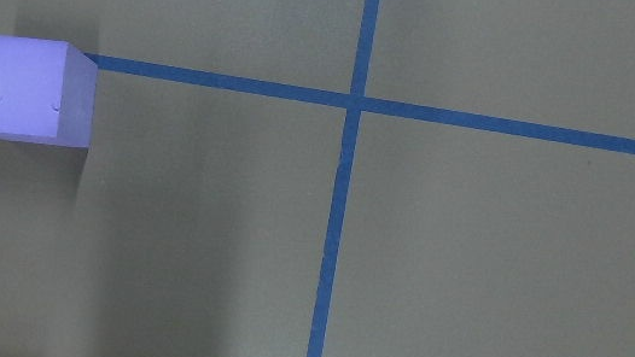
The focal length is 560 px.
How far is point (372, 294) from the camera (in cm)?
38.4
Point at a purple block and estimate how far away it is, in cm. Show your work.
Location: (30, 87)
Opposite edges: (24, 140), (35, 39)
Apparent span = sqrt((35 - 24)^2 + (140 - 39)^2) = 102 px
Actual span ≈ 6.2 cm
Distance = focal length * actual span / apparent span = 560 * 6.2 / 102 = 34.0 cm
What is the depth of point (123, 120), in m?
0.397
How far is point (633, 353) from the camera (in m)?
0.375
